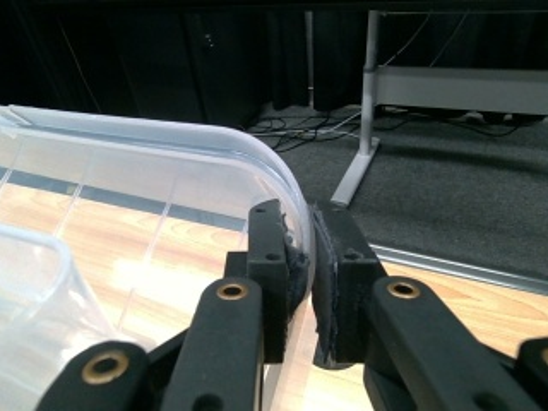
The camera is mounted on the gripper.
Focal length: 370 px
Prompt: At what distance from the camera does pixel (293, 120) appear? Round it. Say it as you would aloud.
Response: One hundred ninety-three centimetres.

Prompt: At what distance from the camera does pixel (238, 71) appear? Round it. Say it as you would aloud.
Response: One hundred seventy-two centimetres.

Prompt: At what distance from the camera does pixel (55, 77) appear? Round it. Say it as you would aloud.
Response: One hundred twenty-two centimetres.

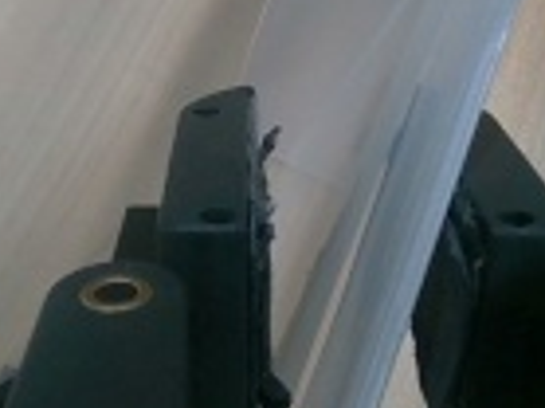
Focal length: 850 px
Prompt: At what distance from the camera does pixel (531, 52) appear? Round it. Say it as you would aloud.
Response: Twenty centimetres.

Prompt: At what distance from the camera does pixel (492, 174) appear? Round it. Say it as you would aloud.
Response: Nine centimetres.

Prompt: At what distance from the camera does pixel (1, 64) appear? Round it. Say it as you would aloud.
Response: Seventeen centimetres.

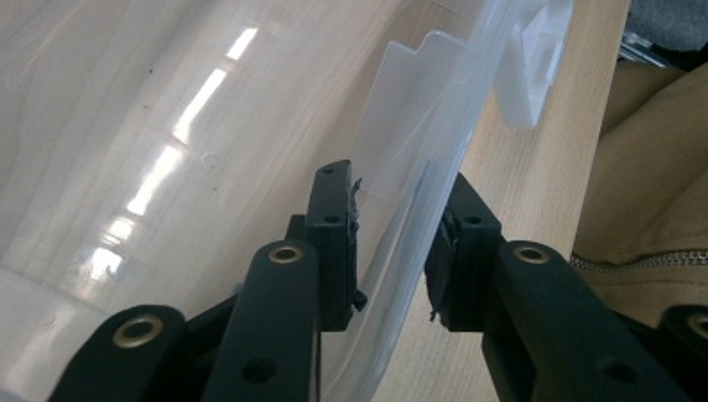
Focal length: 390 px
Prompt: At what distance from the camera does pixel (203, 52) appear? Round it. Say it as you would aloud.
Response: Nineteen centimetres.

Prompt: At what distance from the camera does pixel (477, 45) appear? Round it. Say it as you would aloud.
Response: Eight centimetres.

Prompt: At what distance from the camera does pixel (230, 31) appear? Round it. Say it as you would aloud.
Response: Nineteen centimetres.

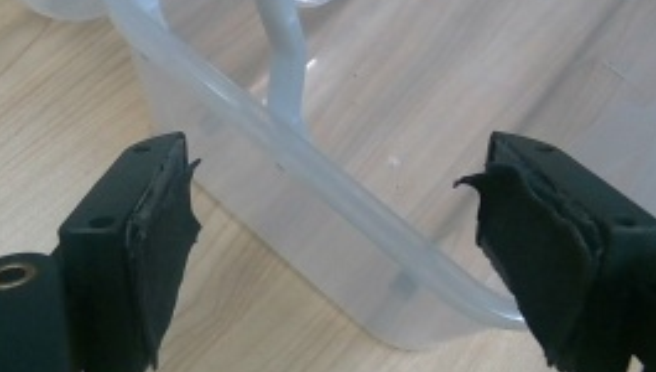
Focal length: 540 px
Prompt: At what distance from the camera does pixel (620, 26) appear? Round it. Say it as you would aloud.
Response: Thirty-four centimetres.

Prompt: At what distance from the camera does pixel (412, 127) appear? Round it. Say it as you would aloud.
Response: Twenty-eight centimetres.

Prompt: At what distance from the camera does pixel (139, 157) appear? Round it. Say it as you would aloud.
Response: Nine centimetres.

